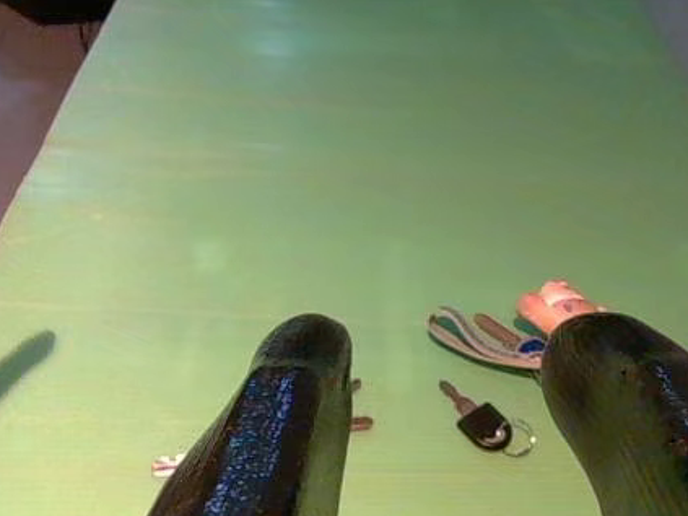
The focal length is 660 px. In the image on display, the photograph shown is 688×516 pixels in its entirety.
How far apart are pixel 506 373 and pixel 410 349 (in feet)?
0.152

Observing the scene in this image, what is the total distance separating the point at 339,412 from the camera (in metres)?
0.087

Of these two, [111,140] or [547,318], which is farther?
[111,140]

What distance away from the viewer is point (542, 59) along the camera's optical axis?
0.509 metres

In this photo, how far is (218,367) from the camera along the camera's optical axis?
0.297m

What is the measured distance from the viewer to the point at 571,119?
0.453 meters

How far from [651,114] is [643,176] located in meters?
0.080

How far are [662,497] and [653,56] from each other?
1.798 ft

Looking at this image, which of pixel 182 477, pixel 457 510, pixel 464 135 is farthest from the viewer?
pixel 464 135

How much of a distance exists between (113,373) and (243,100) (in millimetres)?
216

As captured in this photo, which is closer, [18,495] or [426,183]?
[18,495]

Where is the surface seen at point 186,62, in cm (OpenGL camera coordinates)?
(-10.6, 13.2, -46.7)

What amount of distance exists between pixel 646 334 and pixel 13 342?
28.8 centimetres

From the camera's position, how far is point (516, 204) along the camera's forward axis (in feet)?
1.263

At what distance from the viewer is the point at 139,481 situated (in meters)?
0.258

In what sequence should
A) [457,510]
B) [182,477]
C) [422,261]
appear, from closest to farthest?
[182,477] < [457,510] < [422,261]

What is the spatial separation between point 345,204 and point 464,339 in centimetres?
11.2

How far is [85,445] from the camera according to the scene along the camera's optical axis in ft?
0.881

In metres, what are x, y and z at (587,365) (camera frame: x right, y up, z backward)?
(0.033, -0.015, -0.085)

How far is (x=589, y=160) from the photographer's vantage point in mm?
422

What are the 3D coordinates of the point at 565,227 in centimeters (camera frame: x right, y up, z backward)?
(13.0, 1.8, -37.4)

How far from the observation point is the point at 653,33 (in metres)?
0.555
